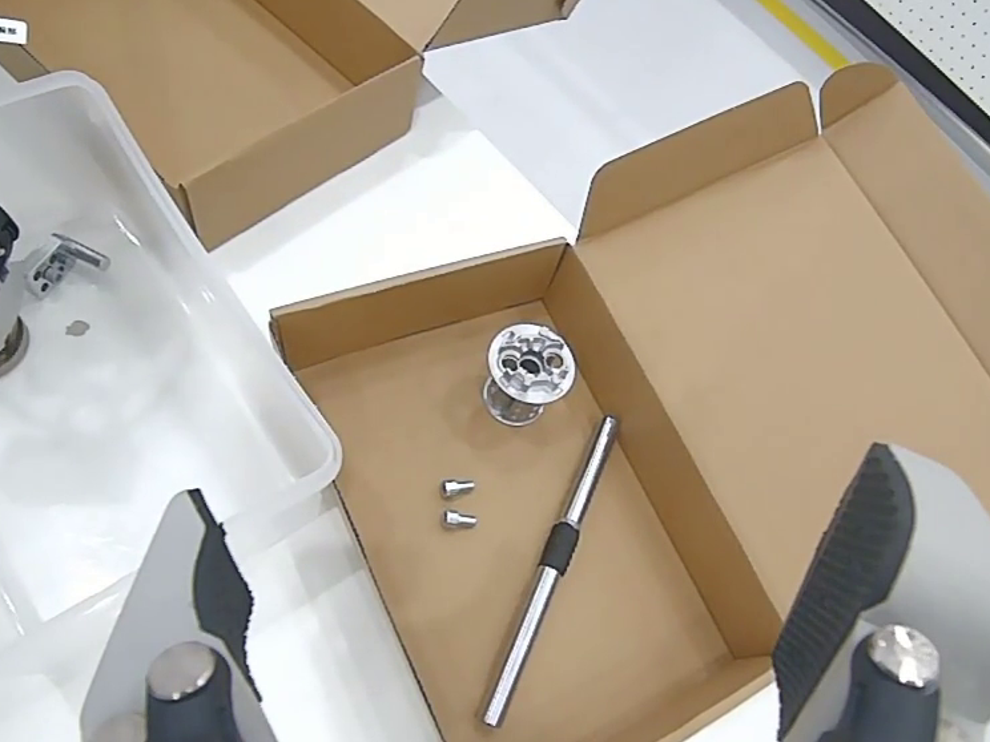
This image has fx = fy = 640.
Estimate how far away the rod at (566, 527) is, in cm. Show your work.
Real size: about 21.2 cm
Opposite edges: (492, 726), (609, 415)
Size in pixels = sqrt((609 - 492)^2 + (726 - 415)^2) = 332 px
Depth = focal length * real size / size in pixels = 640 * 21.2 / 332 = 40.9 cm
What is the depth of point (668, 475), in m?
0.43
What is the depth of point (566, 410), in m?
0.47
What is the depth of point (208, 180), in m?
0.40
